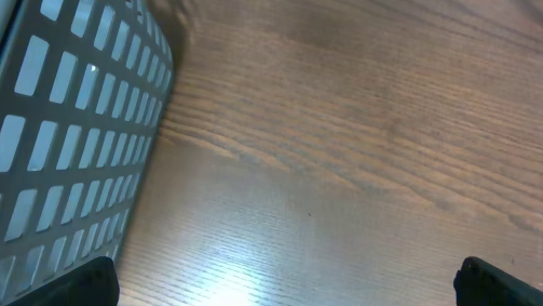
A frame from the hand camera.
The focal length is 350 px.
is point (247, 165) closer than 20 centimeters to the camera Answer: No.
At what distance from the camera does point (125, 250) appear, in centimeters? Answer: 39.6 centimeters.
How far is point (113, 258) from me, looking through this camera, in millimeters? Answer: 371 millimeters.
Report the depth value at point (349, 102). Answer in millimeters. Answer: 388 millimeters.
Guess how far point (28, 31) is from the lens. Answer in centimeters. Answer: 15.2 centimeters.
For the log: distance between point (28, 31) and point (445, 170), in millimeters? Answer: 379 millimeters.
